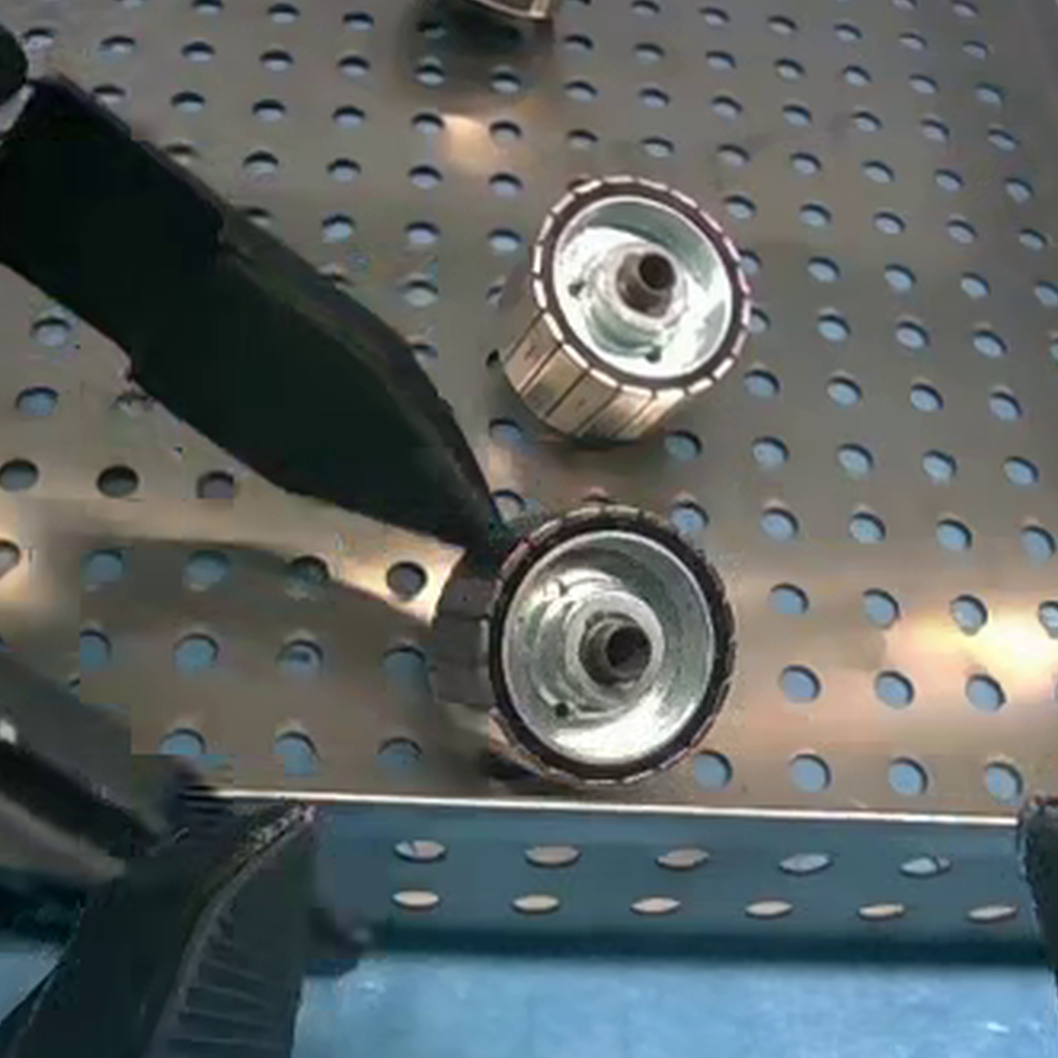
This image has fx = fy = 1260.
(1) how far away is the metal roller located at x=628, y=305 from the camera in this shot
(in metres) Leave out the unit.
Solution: 0.201
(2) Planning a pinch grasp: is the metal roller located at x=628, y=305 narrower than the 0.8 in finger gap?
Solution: No.
